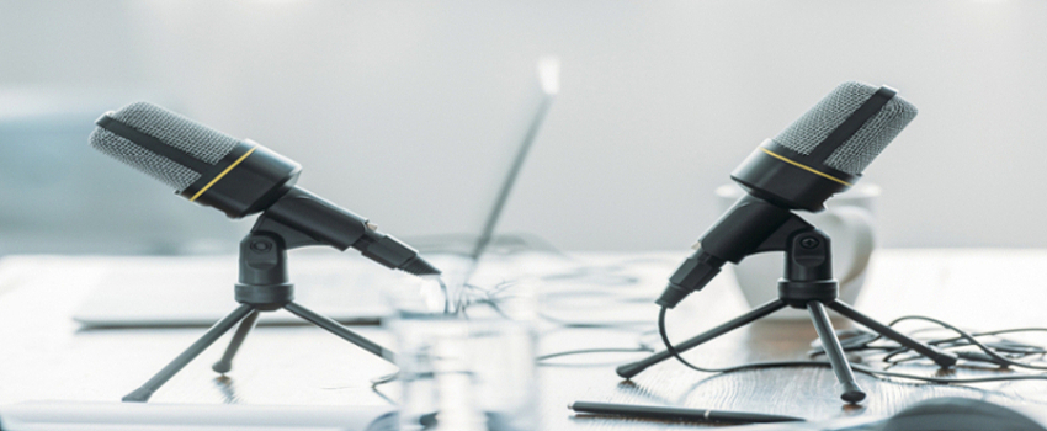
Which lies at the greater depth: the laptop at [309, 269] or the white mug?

the laptop

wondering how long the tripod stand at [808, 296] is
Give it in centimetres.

approx. 16.3 centimeters

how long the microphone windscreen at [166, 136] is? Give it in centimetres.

approx. 6.5 centimeters

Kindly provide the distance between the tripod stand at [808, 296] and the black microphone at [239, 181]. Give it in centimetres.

approx. 27.9 centimeters

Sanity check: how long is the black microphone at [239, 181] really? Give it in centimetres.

approx. 17.6 centimeters

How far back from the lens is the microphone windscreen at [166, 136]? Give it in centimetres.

approx. 56.9 centimeters

